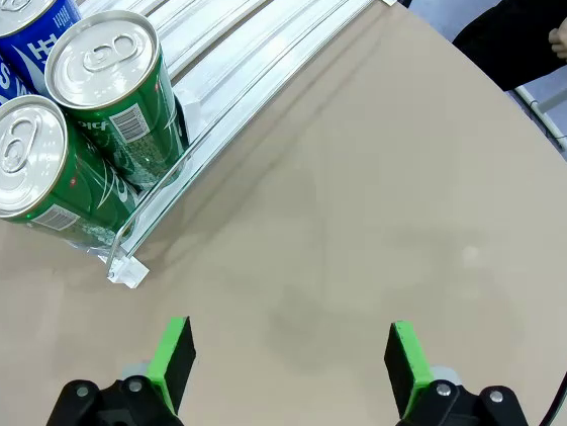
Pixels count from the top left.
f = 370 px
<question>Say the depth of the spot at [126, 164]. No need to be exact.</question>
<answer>190 millimeters</answer>
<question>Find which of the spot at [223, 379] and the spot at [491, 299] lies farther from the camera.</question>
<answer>the spot at [491, 299]</answer>
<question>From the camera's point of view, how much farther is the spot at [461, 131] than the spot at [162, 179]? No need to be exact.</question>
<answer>87 millimeters</answer>
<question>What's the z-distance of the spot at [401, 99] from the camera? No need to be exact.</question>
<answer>310 millimeters</answer>
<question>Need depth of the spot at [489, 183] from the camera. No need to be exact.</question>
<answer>310 millimeters</answer>
